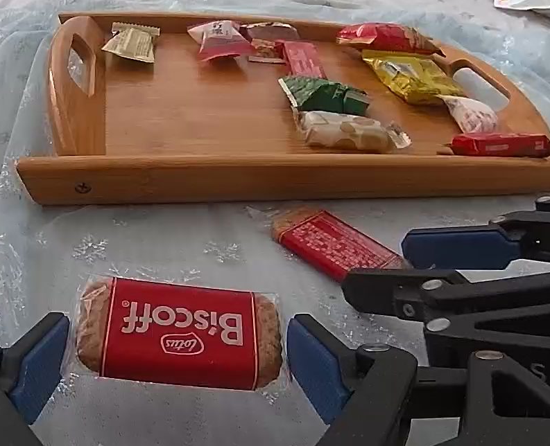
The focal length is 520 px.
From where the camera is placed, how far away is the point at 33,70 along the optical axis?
328 millimetres

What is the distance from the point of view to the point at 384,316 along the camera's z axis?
0.718 ft

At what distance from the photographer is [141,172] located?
9.48 inches

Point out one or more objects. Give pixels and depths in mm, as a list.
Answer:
- wooden tray [298, 181]: 270 mm
- red Biscoff packet [179, 331]: 149 mm

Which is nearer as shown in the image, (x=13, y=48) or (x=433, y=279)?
(x=433, y=279)

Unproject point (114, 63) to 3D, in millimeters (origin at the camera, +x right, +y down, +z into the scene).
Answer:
(-120, -123, 370)

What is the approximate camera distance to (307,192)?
0.276 m

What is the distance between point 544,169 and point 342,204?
15.7 centimetres

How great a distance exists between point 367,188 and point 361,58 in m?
0.221

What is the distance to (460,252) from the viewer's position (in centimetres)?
21.5

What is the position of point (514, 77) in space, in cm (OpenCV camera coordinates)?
(26.8, -15.2, 50.9)

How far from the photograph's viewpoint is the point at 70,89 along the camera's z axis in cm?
27.7

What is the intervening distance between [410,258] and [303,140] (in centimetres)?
11.6

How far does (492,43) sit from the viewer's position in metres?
0.568

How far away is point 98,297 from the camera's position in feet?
0.490

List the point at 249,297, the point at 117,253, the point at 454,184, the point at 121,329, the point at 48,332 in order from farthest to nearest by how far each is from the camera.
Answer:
the point at 454,184 > the point at 117,253 > the point at 249,297 > the point at 121,329 > the point at 48,332

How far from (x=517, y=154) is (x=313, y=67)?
0.538ft

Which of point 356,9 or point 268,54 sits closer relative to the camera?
point 268,54
